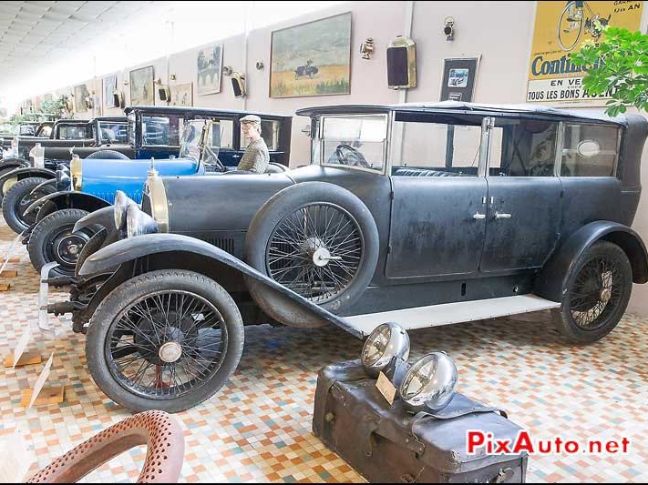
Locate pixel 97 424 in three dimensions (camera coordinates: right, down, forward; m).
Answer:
(-0.96, 0.77, 2.32)

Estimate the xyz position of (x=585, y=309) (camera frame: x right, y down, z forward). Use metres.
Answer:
(1.74, 0.45, 3.66)

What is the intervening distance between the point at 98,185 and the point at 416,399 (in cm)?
412

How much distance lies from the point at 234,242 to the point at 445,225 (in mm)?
1200

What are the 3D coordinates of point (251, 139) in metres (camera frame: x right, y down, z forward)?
(-0.59, -0.83, 4.42)

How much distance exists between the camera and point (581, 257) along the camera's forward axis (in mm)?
3460

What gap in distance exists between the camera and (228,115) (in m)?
6.25

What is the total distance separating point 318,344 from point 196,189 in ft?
4.01

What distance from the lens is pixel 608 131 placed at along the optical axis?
12.2 feet

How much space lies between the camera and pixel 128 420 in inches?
50.5

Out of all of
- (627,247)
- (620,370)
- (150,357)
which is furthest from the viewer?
(627,247)

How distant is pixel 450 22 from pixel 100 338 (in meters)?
4.26

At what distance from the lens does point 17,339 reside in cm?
317

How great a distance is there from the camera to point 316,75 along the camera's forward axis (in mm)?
6254

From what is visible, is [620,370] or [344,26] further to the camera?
[344,26]

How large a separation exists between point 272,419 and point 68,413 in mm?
883

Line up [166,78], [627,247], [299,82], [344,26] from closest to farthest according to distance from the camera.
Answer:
[627,247] < [344,26] < [299,82] < [166,78]

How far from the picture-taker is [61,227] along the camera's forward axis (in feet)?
14.7

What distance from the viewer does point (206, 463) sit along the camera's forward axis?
2070 mm

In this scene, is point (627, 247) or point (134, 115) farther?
point (134, 115)

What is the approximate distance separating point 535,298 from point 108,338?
8.44 ft

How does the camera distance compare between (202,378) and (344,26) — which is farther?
(344,26)

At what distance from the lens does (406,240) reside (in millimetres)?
3086
